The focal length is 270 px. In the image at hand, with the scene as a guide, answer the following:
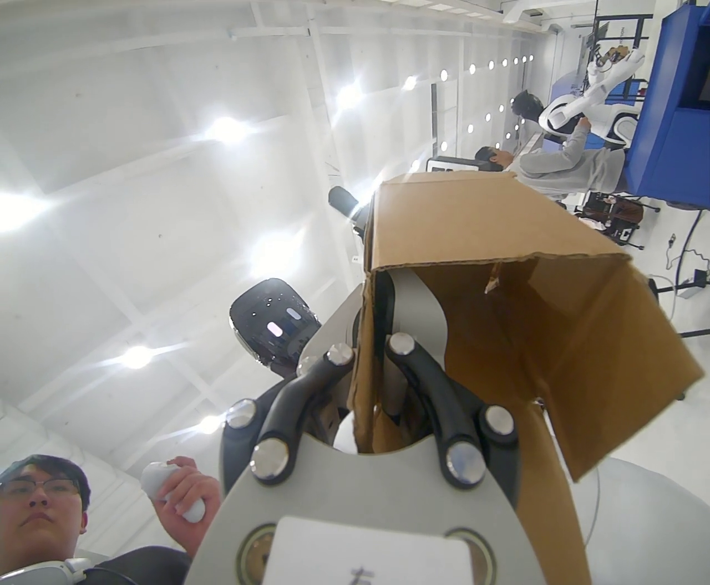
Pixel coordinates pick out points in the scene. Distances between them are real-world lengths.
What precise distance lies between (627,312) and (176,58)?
4214 mm

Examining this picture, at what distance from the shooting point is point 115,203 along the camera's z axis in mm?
2601

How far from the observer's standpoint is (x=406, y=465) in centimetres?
6.1

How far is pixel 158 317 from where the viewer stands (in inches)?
118.82

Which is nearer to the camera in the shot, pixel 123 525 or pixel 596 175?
pixel 596 175

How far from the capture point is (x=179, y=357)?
3.225m

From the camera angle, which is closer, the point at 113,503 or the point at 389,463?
the point at 389,463

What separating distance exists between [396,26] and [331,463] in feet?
19.893

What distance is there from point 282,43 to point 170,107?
167.7cm

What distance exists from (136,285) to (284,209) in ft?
6.652

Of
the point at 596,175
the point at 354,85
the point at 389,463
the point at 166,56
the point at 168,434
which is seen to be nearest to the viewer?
the point at 389,463

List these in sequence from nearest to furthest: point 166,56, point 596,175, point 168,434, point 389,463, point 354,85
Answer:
point 389,463 < point 596,175 < point 166,56 < point 168,434 < point 354,85

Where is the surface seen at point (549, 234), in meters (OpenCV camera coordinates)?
(0.076, -0.019, 0.109)

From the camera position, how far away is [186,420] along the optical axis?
3383mm

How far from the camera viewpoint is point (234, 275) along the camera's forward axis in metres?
3.489

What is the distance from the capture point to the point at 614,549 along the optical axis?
10.99 inches

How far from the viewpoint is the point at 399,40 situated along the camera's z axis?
14.398 ft

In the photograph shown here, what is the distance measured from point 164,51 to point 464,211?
4.159 m

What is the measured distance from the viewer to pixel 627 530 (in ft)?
0.954

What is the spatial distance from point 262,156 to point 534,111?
10.001 ft

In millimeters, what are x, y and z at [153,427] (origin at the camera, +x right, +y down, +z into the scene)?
(-2721, 1894, 3166)

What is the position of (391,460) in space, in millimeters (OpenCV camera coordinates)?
(6, 43, 62)
